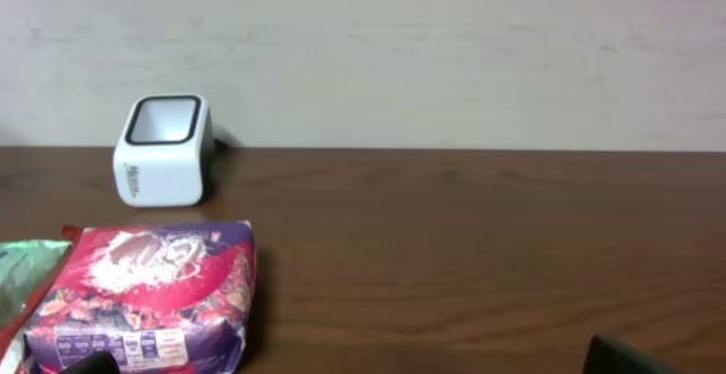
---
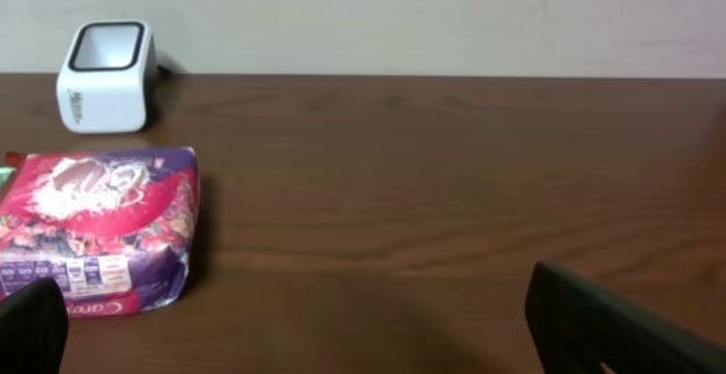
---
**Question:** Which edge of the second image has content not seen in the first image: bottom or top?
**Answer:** bottom

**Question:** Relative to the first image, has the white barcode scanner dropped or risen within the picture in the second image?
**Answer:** risen

